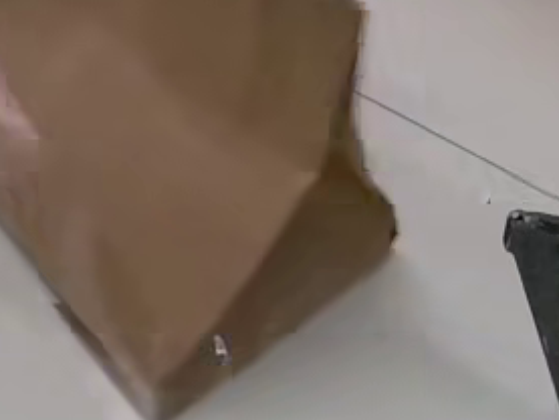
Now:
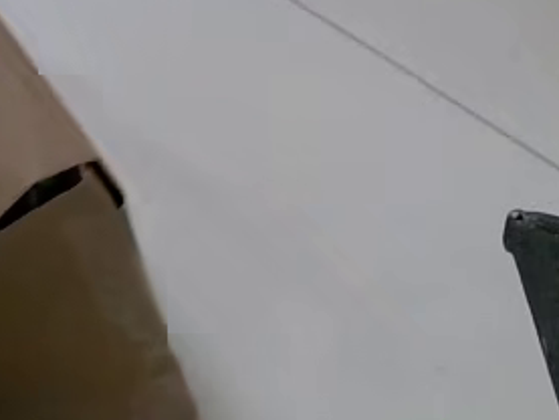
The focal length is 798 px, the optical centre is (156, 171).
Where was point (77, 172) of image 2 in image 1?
moved
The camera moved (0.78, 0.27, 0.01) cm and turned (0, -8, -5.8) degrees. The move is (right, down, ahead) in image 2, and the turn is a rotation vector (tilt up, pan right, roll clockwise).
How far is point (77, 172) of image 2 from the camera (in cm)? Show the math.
Same point in image 1: it moved, so can't triangulate
Depth by eye ≈ 13.4 cm
